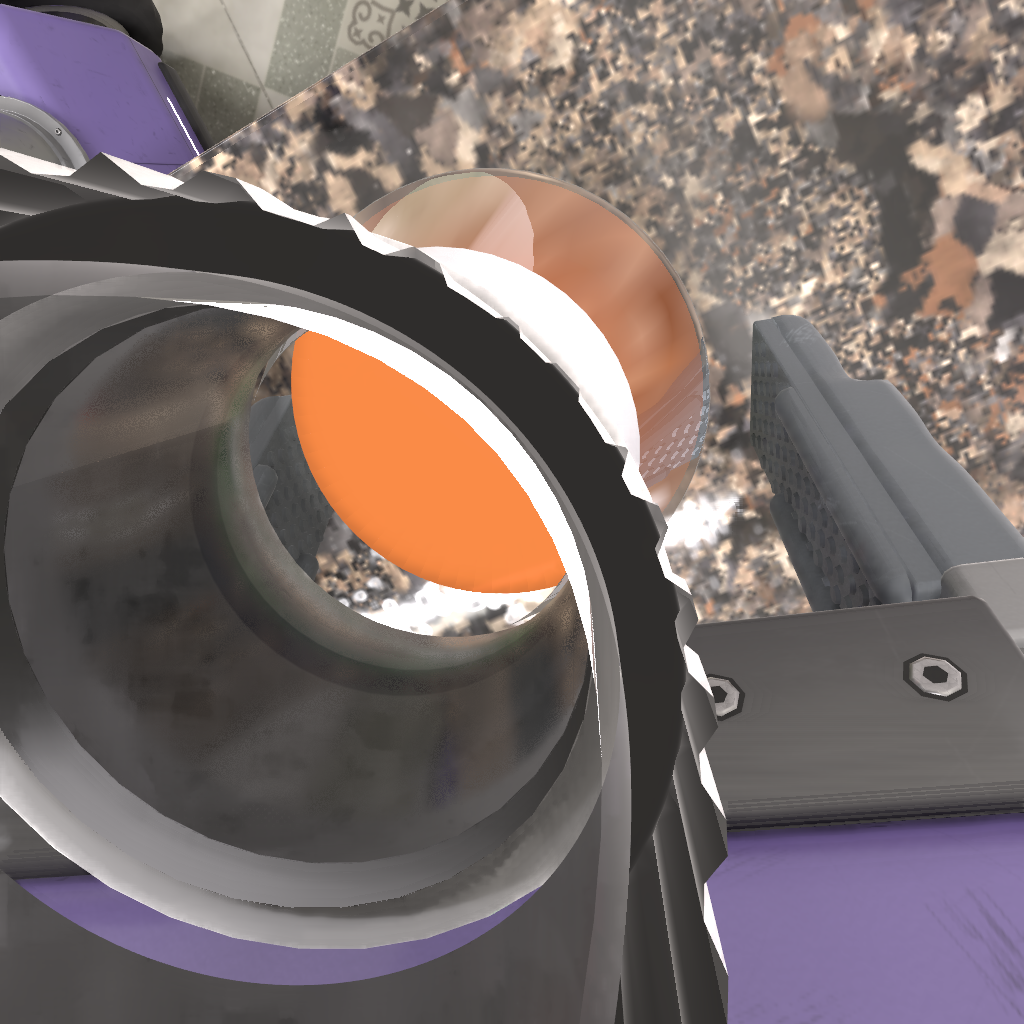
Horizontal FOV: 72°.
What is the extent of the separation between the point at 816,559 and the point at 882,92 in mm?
158

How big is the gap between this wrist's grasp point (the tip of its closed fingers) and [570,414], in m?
0.13

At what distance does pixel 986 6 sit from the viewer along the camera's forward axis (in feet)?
0.61

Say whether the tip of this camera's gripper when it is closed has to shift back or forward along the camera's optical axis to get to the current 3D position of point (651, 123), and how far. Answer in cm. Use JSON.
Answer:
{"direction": "forward", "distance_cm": 4.9}

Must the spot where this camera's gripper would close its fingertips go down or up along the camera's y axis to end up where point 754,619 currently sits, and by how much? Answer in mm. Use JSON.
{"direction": "down", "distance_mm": 31}

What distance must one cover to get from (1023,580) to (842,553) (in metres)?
0.03

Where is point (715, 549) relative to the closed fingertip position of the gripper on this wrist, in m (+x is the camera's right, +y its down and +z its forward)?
(0.065, 0.033, 0.081)

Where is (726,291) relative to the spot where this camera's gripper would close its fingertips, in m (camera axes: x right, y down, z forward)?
(0.062, -0.046, 0.059)

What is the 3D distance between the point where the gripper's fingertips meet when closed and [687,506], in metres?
0.10

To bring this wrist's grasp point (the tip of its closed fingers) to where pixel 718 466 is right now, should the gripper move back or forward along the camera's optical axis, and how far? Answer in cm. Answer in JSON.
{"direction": "forward", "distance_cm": 7.4}

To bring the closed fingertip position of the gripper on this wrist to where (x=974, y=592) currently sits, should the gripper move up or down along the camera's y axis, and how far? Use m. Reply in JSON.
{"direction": "down", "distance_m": 0.029}

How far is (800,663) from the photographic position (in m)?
0.06

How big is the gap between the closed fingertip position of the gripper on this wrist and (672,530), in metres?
0.10

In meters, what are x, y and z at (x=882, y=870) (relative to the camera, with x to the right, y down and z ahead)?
(0.025, 0.024, 0.047)

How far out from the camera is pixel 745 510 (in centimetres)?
22.9

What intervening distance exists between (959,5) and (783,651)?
8.49 inches

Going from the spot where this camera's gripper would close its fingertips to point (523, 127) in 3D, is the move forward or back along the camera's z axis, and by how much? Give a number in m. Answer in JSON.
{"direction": "forward", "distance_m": 0.052}

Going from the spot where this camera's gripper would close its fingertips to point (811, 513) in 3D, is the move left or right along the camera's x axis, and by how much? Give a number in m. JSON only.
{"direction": "right", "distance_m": 0.045}

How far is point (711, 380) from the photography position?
0.22m

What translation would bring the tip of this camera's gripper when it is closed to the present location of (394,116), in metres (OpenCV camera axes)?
(-0.038, -0.095, 0.054)
